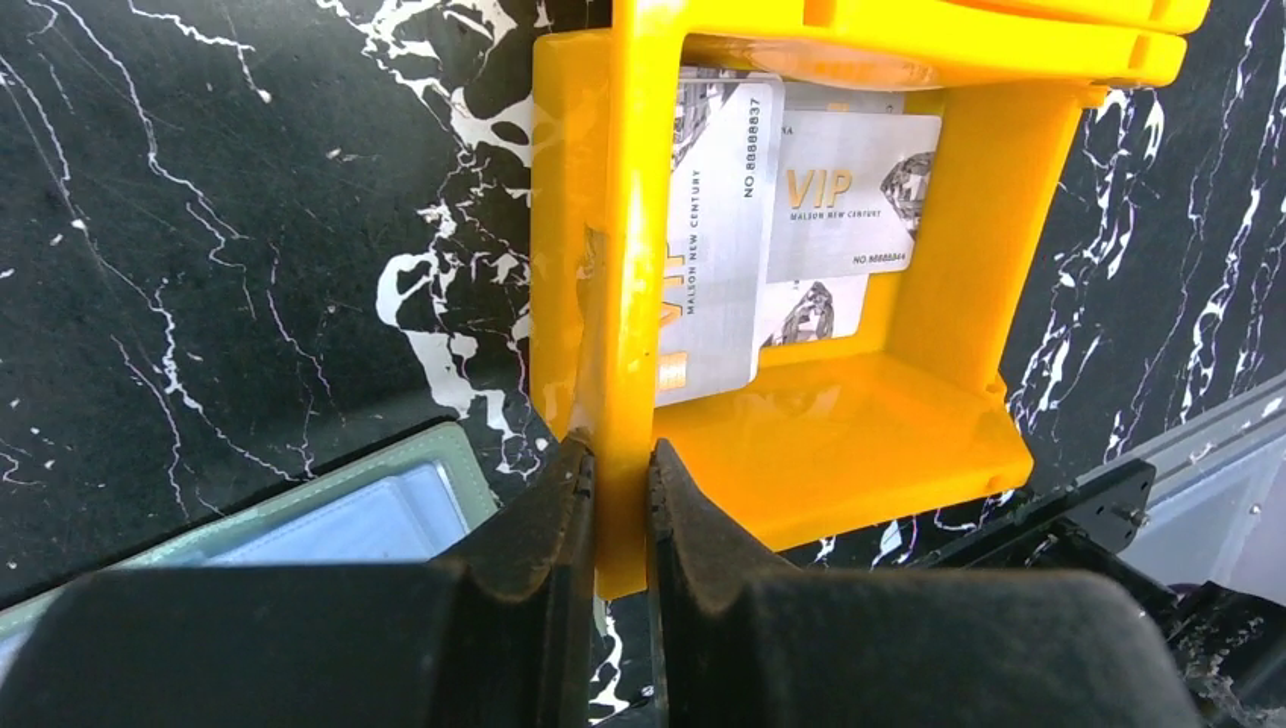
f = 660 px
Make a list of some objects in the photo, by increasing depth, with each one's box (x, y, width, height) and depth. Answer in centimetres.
- silver VIP card: [655, 68, 129, 338], 16.7 cm
- light blue tray: [0, 423, 497, 256], 19.0 cm
- silver VIP card: [784, 82, 121, 35], 19.7 cm
- silver VIP card: [767, 109, 173, 173], 21.9 cm
- silver VIP card: [755, 276, 114, 71], 23.5 cm

